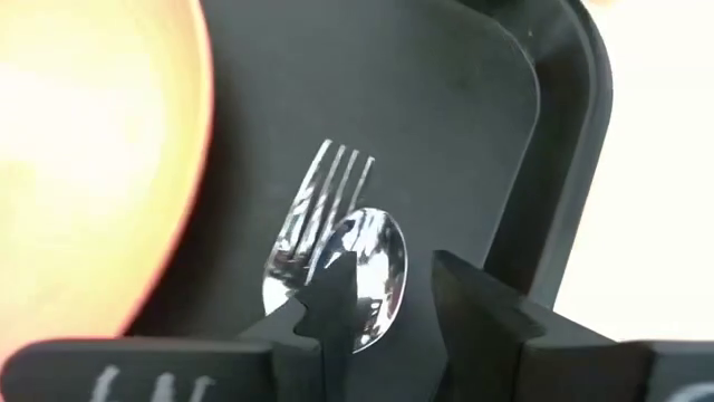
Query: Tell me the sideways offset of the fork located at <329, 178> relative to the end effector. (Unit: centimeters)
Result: 2.3 centimeters to the left
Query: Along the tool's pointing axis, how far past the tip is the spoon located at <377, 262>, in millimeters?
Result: ~23 millimeters
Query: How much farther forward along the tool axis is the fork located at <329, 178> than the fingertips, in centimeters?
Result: ~4.8 centimeters
